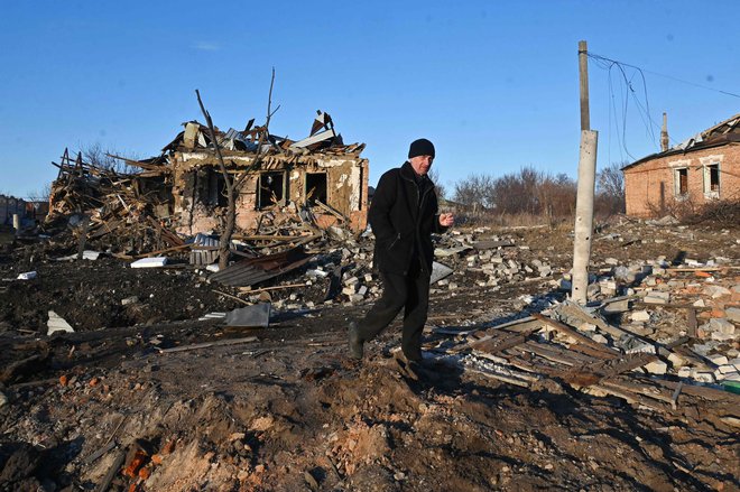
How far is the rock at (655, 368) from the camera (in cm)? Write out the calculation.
Edge pixels: (643, 367), (667, 367)
True size ≈ 21.1 cm
Apparent size = 667 − 643 = 24 px
Focal length ≈ 580 px
Distance = focal length × true size ÷ apparent size = 580 × 21.1 ÷ 24 = 509.9 cm
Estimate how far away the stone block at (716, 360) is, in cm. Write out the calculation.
Edge pixels: (706, 358), (726, 357)
True size ≈ 19.6 cm
Apparent size = √((726 − 706)² + (358 − 357)²) = 20 px
Distance = focal length × true size ÷ apparent size = 580 × 19.6 ÷ 20 = 568.4 cm
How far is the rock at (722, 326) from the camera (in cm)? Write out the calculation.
Edge pixels: (709, 322), (735, 329)
True size ≈ 30.2 cm
Apparent size = √((735 − 709)² + (329 − 322)²) = 27 px
Distance = focal length × true size ÷ apparent size = 580 × 30.2 ÷ 27 = 648.7 cm
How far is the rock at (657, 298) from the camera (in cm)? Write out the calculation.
Edge pixels: (643, 297), (669, 299)
True size ≈ 33.9 cm
Apparent size = √((669 − 643)² + (299 − 297)²) = 26 px
Distance = focal length × true size ÷ apparent size = 580 × 33.9 ÷ 26 = 756.2 cm
